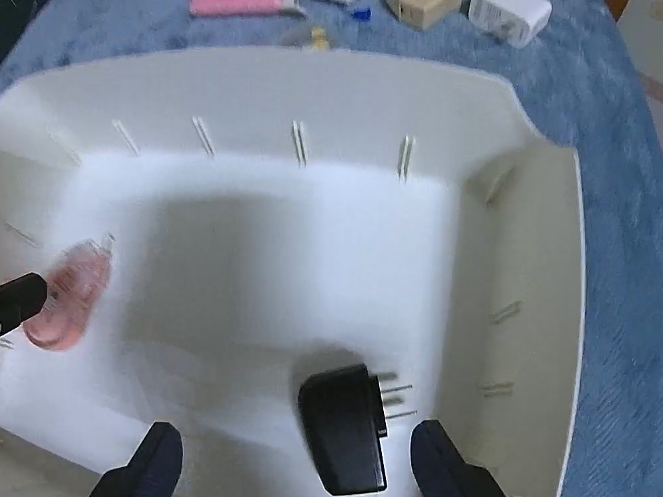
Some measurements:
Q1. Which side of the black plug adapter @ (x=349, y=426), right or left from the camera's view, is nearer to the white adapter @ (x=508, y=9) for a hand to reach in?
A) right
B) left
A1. A

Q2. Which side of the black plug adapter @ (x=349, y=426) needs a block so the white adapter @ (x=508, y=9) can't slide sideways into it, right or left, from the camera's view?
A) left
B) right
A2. B

